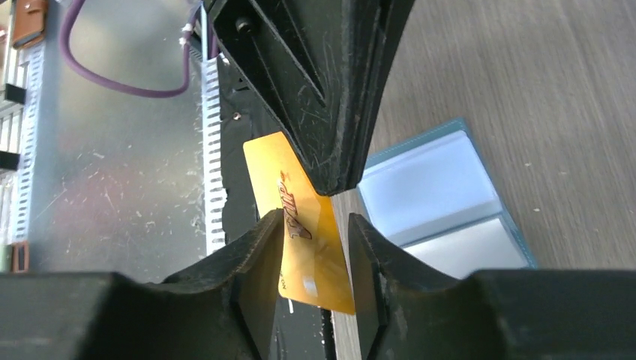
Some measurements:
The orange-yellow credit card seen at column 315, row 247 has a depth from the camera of 14.6 centimetres.
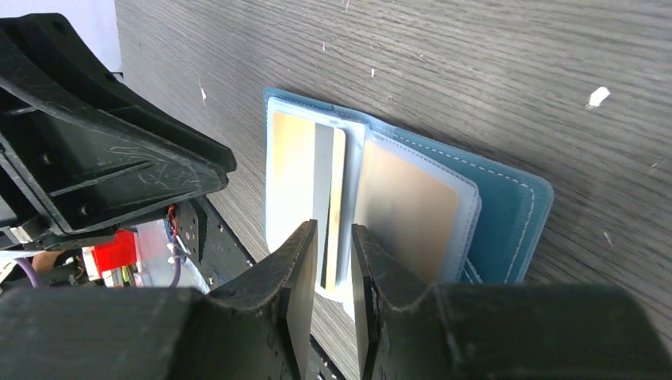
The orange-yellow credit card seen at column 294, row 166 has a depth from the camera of 17.5 centimetres.
